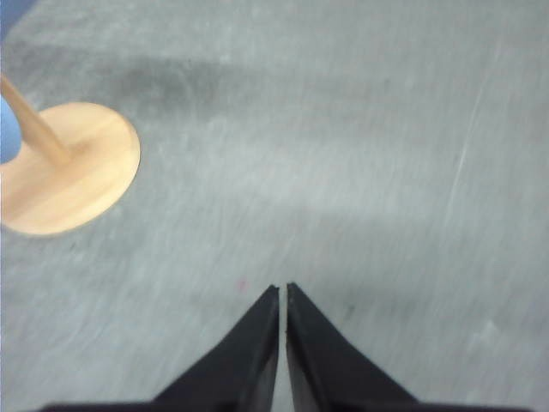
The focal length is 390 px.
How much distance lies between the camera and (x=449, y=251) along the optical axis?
326 mm

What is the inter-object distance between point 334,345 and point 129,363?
263 millimetres

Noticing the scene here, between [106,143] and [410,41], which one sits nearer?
[106,143]

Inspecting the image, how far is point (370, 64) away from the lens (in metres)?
0.438

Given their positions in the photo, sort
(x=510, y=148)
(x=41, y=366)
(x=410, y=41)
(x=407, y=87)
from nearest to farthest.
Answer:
(x=41, y=366), (x=510, y=148), (x=407, y=87), (x=410, y=41)

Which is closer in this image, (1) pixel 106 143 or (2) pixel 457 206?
(2) pixel 457 206

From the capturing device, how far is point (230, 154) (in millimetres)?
388

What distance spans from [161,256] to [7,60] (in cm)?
35.2

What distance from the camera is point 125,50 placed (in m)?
0.473

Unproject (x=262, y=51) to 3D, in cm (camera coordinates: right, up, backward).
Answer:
(-2.2, 18.1, -45.8)

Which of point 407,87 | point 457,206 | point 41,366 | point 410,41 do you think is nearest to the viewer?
point 41,366

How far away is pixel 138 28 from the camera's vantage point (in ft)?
1.609

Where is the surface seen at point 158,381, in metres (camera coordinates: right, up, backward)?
(-0.092, -0.131, -0.290)

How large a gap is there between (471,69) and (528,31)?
0.097m

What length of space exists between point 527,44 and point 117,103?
46.5 cm

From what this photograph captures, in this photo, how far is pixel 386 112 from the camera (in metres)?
0.403

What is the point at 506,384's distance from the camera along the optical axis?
276 millimetres

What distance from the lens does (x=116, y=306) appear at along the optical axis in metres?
0.319

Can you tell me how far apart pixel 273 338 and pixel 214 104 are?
36.1 cm

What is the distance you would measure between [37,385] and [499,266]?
1.223 ft

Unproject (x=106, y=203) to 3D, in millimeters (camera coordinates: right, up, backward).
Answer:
(-162, 1, -361)

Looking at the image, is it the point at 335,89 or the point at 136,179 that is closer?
the point at 136,179

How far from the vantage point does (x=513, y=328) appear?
0.294m
